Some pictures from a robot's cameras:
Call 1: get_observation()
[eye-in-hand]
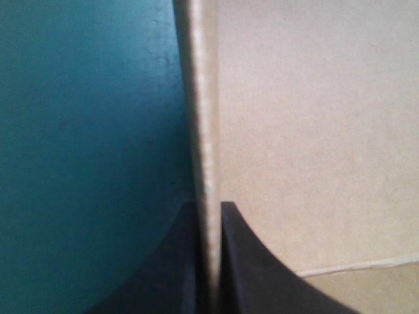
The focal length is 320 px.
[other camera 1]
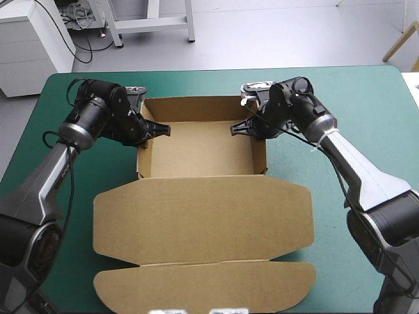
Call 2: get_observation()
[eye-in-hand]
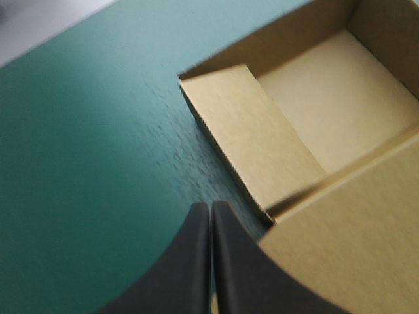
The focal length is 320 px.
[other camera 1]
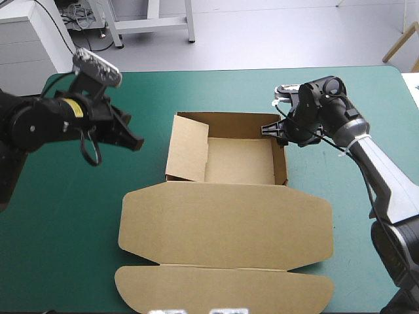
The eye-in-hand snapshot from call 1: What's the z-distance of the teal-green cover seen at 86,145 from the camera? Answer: 23.9 cm
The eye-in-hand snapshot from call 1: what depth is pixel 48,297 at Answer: 24.8 cm
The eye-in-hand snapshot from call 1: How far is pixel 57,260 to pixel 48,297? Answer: 3.0 cm
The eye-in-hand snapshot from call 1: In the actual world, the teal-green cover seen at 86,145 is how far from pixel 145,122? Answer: 4.7 cm
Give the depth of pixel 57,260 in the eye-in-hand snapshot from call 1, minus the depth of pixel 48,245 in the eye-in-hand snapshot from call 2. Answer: -19.3 cm
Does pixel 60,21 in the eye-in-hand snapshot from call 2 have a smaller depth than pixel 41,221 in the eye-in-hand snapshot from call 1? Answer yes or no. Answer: no
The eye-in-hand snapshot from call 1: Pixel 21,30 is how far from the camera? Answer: 22.8 cm
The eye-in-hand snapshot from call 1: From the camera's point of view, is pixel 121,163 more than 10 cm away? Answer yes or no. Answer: yes
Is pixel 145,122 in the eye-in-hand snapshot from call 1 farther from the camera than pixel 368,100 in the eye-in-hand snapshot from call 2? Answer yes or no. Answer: no
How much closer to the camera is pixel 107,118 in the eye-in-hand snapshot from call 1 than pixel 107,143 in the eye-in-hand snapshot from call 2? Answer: 24.5 cm
